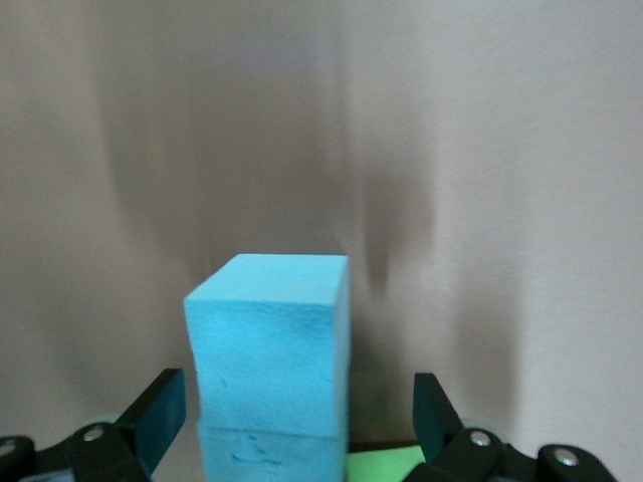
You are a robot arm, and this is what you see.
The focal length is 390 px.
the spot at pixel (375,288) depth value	20.1 centimeters
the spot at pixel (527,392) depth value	20.3 centimeters
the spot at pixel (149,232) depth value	21.0 centimeters
